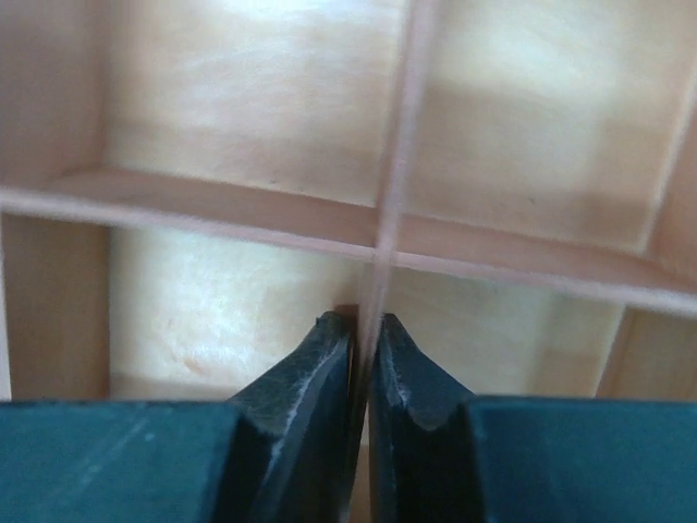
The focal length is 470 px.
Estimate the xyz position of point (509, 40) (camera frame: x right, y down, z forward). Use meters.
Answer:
(0.044, -0.060, 0.127)

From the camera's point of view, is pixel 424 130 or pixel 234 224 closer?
pixel 234 224

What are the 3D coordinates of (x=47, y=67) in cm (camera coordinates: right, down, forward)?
(-7.4, -4.8, 11.7)

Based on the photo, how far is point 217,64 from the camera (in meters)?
0.13

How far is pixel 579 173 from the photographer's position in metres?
0.14

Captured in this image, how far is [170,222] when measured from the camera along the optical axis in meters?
0.11

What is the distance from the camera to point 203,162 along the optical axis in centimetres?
14.1

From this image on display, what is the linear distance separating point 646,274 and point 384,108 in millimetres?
83

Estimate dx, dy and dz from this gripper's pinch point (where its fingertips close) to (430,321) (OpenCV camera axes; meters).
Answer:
(0.024, 0.001, 0.001)

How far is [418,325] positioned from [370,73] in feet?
0.25

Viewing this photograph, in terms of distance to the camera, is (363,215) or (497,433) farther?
(363,215)

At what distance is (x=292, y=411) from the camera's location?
0.231 feet

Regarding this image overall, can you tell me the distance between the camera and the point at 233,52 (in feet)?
0.44

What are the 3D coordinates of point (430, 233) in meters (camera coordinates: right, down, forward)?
(0.022, -0.007, 0.127)

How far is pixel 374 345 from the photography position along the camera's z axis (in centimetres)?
11.6

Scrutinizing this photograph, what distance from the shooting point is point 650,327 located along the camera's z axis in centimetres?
13.3

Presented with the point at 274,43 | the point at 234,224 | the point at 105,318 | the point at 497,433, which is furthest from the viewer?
the point at 105,318

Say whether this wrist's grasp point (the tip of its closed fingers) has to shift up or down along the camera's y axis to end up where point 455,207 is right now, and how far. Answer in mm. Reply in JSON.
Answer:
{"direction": "up", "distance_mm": 34}

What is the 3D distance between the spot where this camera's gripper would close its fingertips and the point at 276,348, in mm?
29

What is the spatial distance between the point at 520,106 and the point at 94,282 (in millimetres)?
137

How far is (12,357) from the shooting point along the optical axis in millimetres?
122

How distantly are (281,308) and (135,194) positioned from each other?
0.182 feet

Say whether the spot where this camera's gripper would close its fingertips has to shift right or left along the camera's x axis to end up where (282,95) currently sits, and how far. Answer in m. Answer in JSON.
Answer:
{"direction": "left", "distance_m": 0.021}

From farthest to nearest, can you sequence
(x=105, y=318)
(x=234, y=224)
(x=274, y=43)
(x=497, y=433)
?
(x=105, y=318)
(x=274, y=43)
(x=234, y=224)
(x=497, y=433)

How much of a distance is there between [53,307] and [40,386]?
0.072 feet

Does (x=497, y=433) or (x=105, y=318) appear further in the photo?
(x=105, y=318)

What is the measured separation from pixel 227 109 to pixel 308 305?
6.4 centimetres
